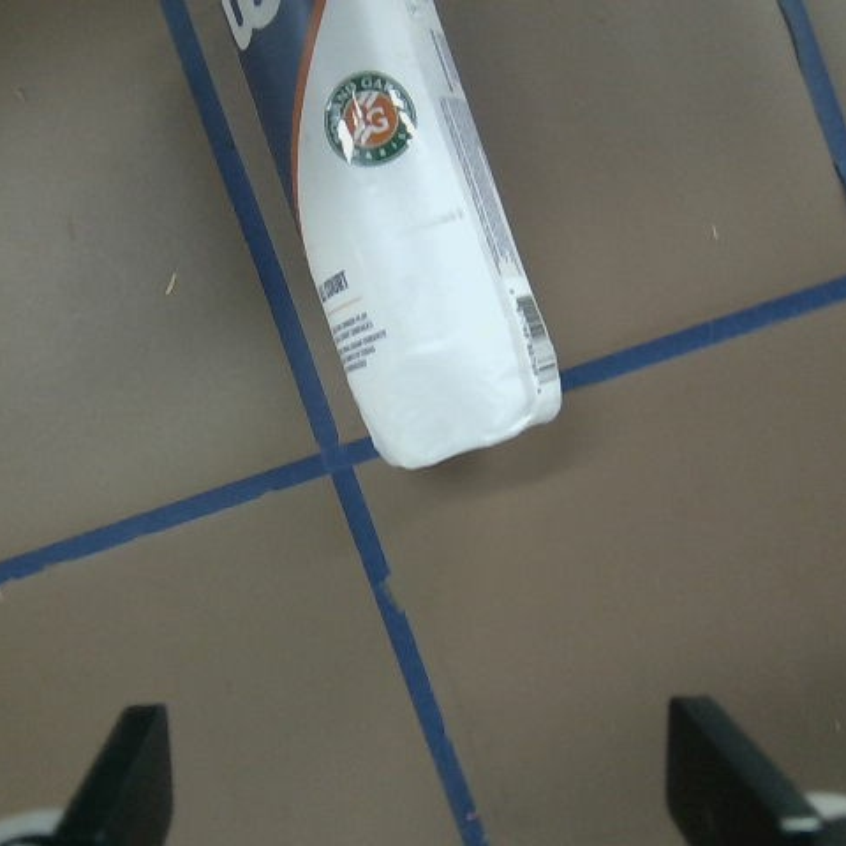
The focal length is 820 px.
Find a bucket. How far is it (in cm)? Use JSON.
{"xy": [402, 231], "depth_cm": 29.7}
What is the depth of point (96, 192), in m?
0.372
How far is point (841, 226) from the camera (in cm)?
35.4
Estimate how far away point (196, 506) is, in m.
0.375
